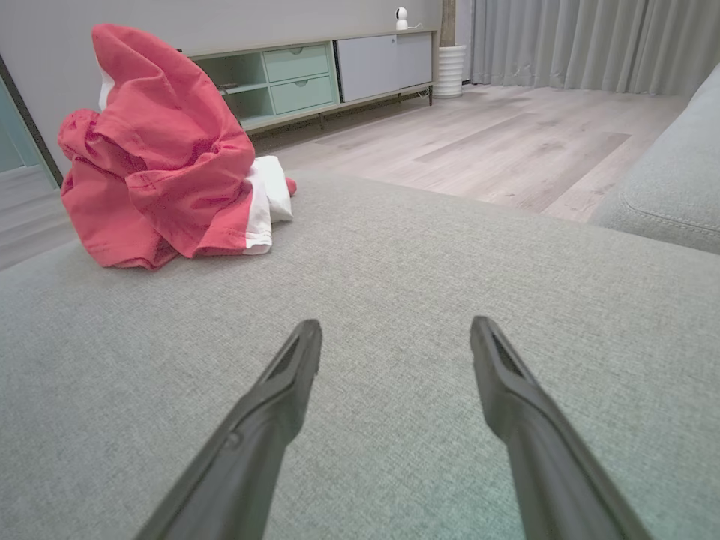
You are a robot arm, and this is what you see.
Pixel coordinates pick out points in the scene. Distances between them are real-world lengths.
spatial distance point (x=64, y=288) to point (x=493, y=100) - 3.13 m
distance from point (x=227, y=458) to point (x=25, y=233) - 1.93 m
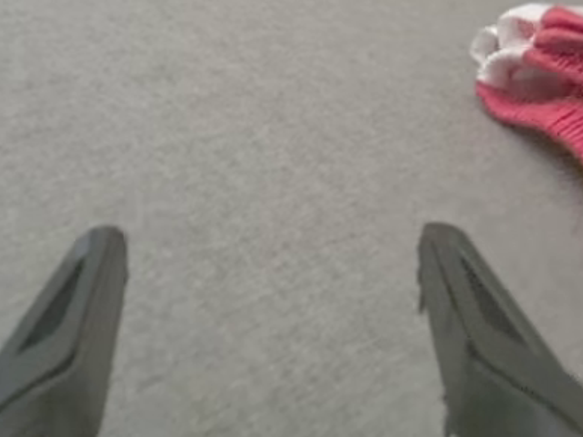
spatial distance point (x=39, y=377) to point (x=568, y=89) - 0.20 m
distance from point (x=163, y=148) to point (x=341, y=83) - 0.08 m
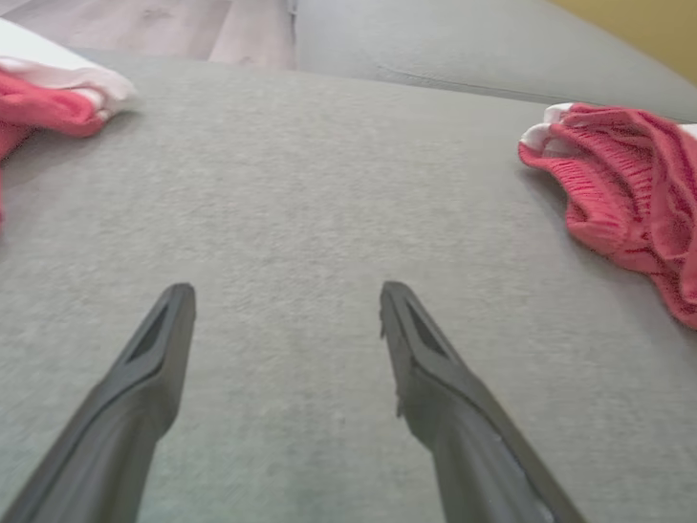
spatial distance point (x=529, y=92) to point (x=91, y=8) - 1.72 m
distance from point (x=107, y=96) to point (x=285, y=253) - 0.14 m
